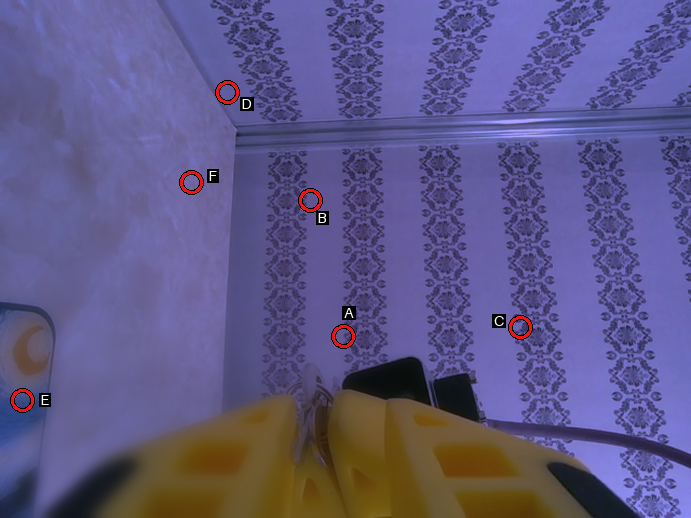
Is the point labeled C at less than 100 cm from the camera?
yes

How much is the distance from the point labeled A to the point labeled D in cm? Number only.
42.5

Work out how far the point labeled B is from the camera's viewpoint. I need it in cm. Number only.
74.4

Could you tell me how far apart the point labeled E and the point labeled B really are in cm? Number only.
60.5

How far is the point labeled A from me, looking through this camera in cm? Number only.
69.0

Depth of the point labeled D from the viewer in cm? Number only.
65.6

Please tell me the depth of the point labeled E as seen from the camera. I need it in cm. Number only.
16.6

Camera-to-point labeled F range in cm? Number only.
51.4

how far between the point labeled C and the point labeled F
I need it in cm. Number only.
53.1

